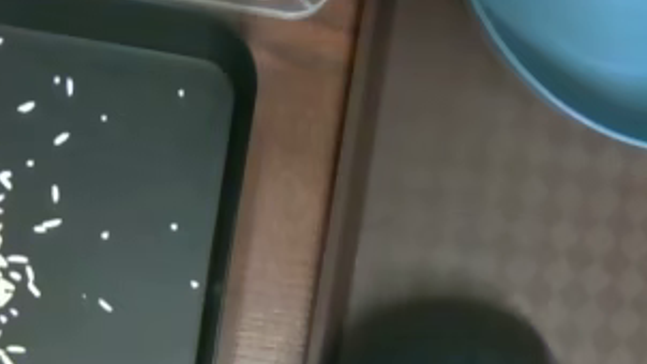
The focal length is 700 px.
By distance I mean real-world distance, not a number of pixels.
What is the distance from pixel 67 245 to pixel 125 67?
7.4cm

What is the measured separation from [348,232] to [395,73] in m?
0.07

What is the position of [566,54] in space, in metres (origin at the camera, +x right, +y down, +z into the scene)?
(0.110, -0.058, 0.304)

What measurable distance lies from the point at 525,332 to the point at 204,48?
0.597 feet

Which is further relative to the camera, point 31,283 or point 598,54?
point 598,54

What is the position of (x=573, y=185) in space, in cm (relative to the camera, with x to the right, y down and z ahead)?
(11.3, 0.1, 30.3)

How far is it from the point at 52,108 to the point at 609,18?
0.794ft

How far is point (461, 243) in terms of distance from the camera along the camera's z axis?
29.8 centimetres

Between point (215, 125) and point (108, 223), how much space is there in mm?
57

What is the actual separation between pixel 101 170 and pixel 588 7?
8.73 inches

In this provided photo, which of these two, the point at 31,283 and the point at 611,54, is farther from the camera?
the point at 611,54

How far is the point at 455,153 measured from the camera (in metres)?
0.30

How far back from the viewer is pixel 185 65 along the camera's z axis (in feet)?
0.96

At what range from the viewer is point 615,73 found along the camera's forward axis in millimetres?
305

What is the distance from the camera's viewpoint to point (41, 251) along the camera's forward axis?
0.29 meters

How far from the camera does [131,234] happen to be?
29.0cm

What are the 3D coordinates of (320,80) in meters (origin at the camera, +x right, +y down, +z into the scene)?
(0.000, -0.043, 0.299)

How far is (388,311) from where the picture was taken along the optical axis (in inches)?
11.58

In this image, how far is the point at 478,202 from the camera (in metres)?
0.30

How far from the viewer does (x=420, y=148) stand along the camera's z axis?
0.30 m
